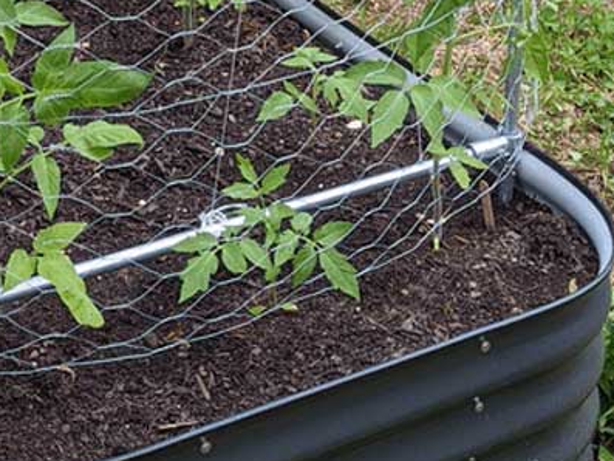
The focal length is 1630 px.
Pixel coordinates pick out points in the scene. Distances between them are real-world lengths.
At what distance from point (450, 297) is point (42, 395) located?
63cm

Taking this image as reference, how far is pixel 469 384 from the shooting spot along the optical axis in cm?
224

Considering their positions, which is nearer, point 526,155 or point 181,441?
point 181,441

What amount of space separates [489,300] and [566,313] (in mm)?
148

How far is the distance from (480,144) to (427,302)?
31cm

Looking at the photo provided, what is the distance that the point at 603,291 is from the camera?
95.1 inches

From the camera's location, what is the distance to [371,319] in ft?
7.82

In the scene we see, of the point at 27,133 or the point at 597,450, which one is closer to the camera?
the point at 27,133

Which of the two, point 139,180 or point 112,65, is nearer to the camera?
point 112,65

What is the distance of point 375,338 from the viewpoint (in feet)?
7.70

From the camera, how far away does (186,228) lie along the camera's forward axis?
2.53 m

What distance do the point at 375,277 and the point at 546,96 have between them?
1.31 m

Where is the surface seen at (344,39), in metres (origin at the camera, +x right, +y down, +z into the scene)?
(0.07, -0.34, 2.94)

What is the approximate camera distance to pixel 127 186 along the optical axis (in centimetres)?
265

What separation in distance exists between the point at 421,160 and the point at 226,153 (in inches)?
12.7

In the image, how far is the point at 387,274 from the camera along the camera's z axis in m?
2.47

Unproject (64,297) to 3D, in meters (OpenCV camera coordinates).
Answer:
(-0.30, 0.08, 1.98)

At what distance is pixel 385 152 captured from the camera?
9.15 feet

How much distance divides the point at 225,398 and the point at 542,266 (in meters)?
0.57

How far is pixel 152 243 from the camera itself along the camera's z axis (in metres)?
2.42

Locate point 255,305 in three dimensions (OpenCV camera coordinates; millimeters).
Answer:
(-75, 110, 2401)
